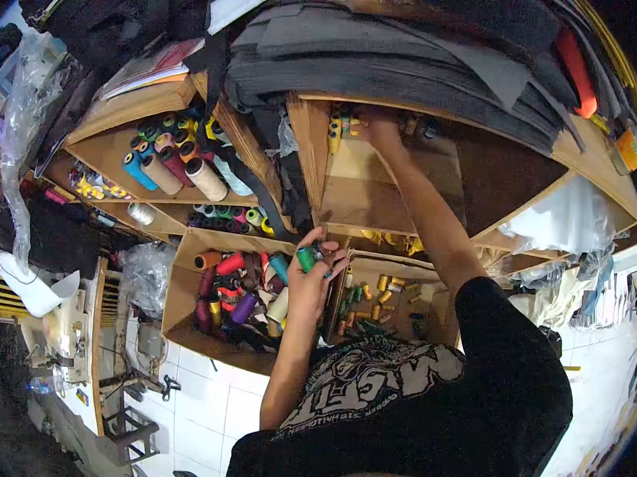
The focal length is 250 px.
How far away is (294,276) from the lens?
1.228 ft

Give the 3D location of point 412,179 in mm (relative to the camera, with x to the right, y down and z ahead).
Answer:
(161, -100, 388)

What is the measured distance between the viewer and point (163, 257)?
1.016 metres

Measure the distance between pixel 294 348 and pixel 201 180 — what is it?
0.328m

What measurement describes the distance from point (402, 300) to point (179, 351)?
1415 millimetres

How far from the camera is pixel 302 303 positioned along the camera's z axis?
355mm

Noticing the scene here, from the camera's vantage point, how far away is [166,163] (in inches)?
15.91

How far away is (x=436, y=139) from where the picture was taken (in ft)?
1.721

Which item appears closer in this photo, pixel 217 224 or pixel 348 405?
pixel 348 405

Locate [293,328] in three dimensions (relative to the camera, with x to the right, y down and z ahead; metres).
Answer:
(-0.036, 0.136, 0.351)

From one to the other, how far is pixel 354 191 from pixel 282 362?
34.9 cm

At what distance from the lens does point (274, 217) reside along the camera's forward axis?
0.438m

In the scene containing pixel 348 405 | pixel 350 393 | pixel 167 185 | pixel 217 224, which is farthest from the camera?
pixel 217 224

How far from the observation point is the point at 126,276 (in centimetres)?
102.8

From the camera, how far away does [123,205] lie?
0.723 meters

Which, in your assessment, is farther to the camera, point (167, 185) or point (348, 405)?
point (167, 185)

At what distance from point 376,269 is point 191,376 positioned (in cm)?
137.1

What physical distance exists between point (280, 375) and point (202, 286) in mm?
571

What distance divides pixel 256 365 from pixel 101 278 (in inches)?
30.77

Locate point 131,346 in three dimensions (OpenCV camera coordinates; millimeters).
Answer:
(-1350, 790, 1268)

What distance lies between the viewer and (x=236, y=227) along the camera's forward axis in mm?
689

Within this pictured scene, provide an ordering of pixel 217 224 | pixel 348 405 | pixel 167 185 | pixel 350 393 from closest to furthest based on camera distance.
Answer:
pixel 348 405 < pixel 350 393 < pixel 167 185 < pixel 217 224
